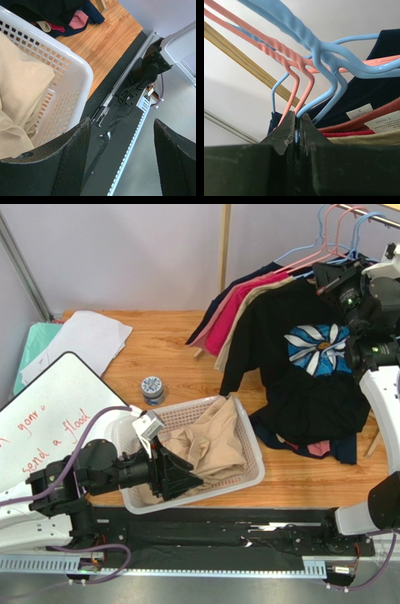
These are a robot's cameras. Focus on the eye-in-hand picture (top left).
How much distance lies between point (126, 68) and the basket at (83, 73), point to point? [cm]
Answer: Estimated: 26.0 centimetres.
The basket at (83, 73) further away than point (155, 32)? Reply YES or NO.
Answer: NO
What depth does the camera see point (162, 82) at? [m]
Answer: About 0.616 metres from the camera.
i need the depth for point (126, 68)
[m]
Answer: 0.573 metres from the camera.
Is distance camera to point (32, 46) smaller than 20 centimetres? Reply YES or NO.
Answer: NO
